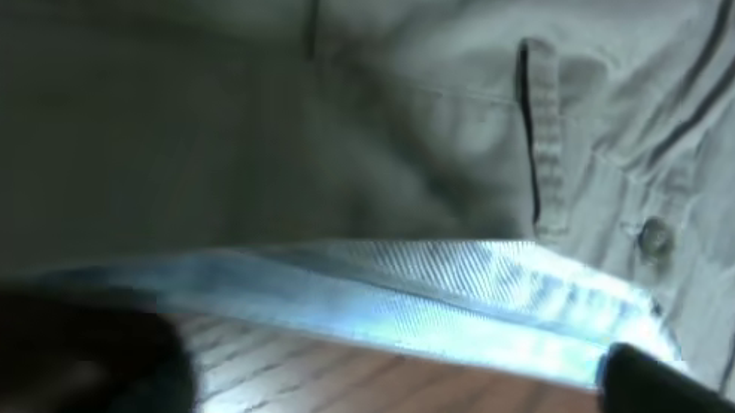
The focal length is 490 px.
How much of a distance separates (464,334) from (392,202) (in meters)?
0.050

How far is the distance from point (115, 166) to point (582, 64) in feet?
0.403

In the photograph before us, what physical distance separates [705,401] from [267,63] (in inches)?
3.59

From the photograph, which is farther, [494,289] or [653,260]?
[653,260]

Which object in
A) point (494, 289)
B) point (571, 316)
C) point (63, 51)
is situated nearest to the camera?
point (63, 51)

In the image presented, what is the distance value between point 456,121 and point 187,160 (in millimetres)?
61

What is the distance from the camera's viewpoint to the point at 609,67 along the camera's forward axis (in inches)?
5.66

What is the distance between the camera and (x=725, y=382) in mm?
226

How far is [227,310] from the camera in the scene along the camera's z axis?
0.338 ft

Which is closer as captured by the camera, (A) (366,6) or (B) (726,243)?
(A) (366,6)

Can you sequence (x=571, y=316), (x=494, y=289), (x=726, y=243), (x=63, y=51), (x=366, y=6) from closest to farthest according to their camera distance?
1. (x=63, y=51)
2. (x=366, y=6)
3. (x=494, y=289)
4. (x=571, y=316)
5. (x=726, y=243)

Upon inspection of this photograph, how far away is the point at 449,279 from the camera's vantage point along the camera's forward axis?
12.6 cm

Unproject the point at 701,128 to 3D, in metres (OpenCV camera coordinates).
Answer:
(0.128, -0.030, 0.176)

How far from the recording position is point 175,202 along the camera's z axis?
87 millimetres

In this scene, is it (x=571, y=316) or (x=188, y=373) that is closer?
(x=188, y=373)

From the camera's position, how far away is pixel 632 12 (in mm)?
141

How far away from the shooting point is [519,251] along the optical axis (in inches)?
5.49

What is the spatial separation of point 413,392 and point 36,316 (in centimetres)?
9.0

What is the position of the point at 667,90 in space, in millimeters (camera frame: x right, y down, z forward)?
(105, -41, 162)

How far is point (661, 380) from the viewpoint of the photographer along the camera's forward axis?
73 mm

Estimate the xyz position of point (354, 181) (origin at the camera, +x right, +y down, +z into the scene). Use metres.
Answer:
(-0.003, -0.005, 0.104)

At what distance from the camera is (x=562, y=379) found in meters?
0.167

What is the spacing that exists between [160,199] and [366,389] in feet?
0.234
